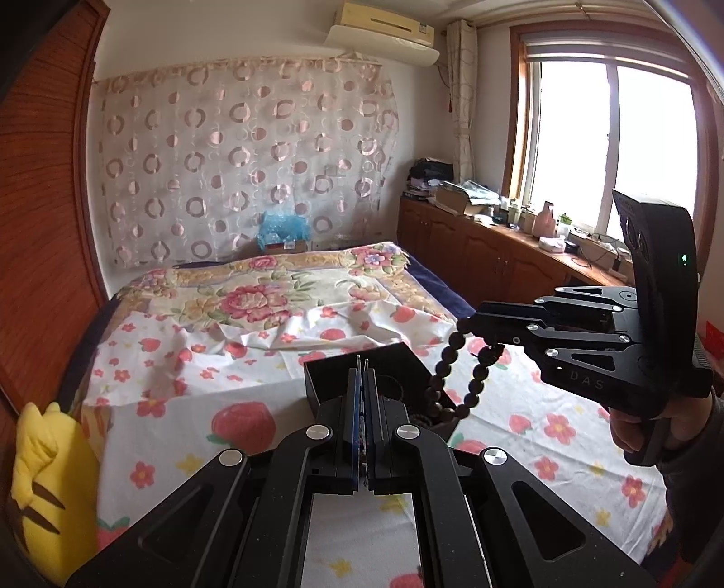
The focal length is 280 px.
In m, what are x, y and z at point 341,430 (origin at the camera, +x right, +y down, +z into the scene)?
(-0.007, 0.040, 0.084)

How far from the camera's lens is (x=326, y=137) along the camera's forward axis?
1726 millimetres

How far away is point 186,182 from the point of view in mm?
1482

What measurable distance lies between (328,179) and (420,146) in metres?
0.855

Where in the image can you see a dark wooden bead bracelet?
(457, 376)

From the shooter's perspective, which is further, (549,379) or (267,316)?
(267,316)

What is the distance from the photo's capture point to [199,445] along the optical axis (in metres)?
0.242

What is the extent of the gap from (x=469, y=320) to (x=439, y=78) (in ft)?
8.491

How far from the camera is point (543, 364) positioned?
0.410ft

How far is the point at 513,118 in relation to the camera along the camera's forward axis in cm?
141.2

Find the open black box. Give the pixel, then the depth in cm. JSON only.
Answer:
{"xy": [410, 362], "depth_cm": 32.9}

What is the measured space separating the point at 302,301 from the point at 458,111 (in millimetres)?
1866

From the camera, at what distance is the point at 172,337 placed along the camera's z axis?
0.746 metres

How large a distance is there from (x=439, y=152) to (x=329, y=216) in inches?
44.06

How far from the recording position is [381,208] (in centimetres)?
218.1

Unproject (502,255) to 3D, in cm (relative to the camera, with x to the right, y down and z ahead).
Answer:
(79.5, -29.2, 141.3)

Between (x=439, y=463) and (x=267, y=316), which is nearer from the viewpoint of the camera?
(x=439, y=463)

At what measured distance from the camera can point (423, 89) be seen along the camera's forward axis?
174.9 cm

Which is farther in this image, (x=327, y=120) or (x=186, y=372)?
(x=327, y=120)
